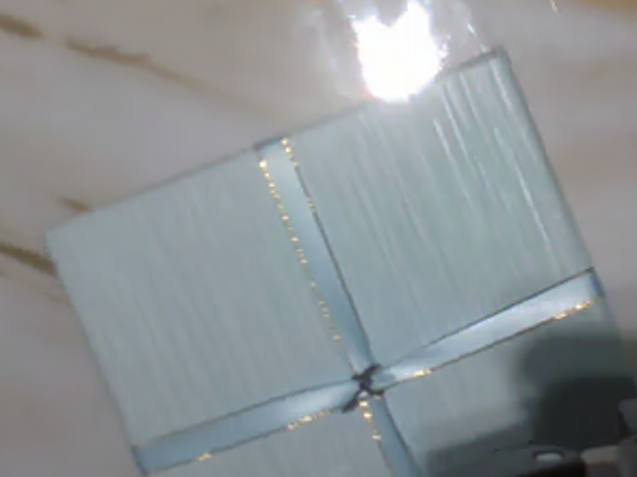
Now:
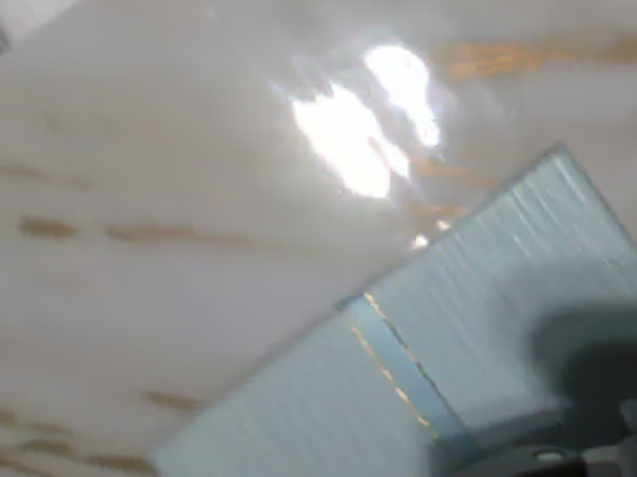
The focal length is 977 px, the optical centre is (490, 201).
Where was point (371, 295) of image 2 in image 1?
[288, 143]
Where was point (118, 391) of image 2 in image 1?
[43, 196]
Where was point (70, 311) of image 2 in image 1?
[17, 109]
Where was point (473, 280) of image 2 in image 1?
[386, 153]
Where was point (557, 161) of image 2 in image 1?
[493, 64]
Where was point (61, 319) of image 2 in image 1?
[7, 115]
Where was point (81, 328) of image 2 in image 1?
[23, 128]
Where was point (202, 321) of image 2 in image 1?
[138, 151]
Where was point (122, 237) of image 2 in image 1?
[83, 52]
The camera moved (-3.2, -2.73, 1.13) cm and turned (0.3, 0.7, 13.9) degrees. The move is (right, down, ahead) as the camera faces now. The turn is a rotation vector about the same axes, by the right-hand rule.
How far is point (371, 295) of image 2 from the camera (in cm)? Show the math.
Match in image 1: (288, 143)
Lens distortion: small
With the camera's turn undone = (288, 143) rotated by (-0.3, -0.7, -13.9) degrees = (268, 200)
Shift in x = 268 - 371 = -103 px
Pixels from centre = 268 - 490 = -222 px
Depth = (focal length · move right - pixels from centre · move ahead) / shift = (977 · (-3.2) - (-222) · 1.13) / (-103) = (-3126.4 - (-250.86)) / (-103) = -2875.54 / (-103) = 27.9 cm
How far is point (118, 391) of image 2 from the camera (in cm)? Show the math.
Match in image 1: (43, 196)
Lens distortion: small
With the camera's turn undone = (43, 196) rotated by (-0.3, -0.7, -13.9) degrees = (41, 311)
Shift in y = 311 - 391 = -80 px
Pixels from centre = 311 - 201 = 110 px
Depth = (focal length · move down - pixels from centre · move ahead) / shift = (977 · (-2.73) - 110 · 1.13) / (-80) = (-2667.21 - 124.3) / (-80) = -2791.51 / (-80) = 34.9 cm
